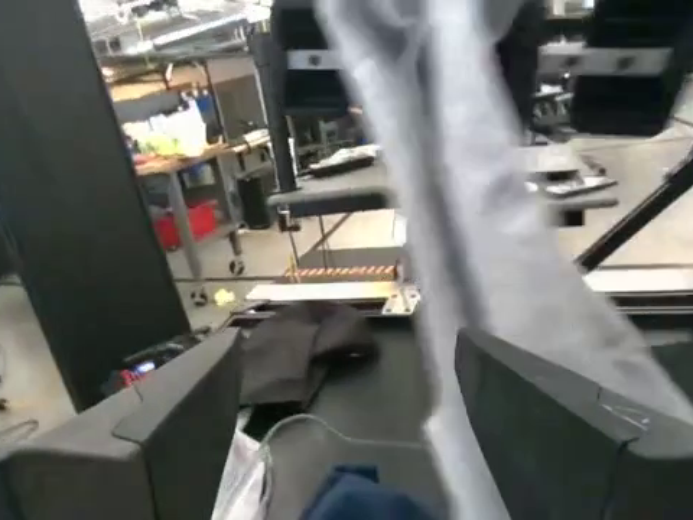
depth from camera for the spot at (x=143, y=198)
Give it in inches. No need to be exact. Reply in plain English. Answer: Seen from the camera, the spot at (x=143, y=198) lies at a depth of 73 in.
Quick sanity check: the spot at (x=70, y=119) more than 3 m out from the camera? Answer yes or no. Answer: No.
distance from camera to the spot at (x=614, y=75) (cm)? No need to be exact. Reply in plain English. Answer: In this image, the depth of the spot at (x=614, y=75) is roughly 21 cm.
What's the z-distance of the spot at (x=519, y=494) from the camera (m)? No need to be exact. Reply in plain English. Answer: In this image, the depth of the spot at (x=519, y=494) is roughly 0.08 m.
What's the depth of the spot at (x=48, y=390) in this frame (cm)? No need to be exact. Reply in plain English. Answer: Measured from the camera, the spot at (x=48, y=390) is 241 cm away.
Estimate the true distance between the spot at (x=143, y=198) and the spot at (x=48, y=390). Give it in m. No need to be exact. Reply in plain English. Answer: Measured point to point, the spot at (x=143, y=198) and the spot at (x=48, y=390) are 1.38 m apart.
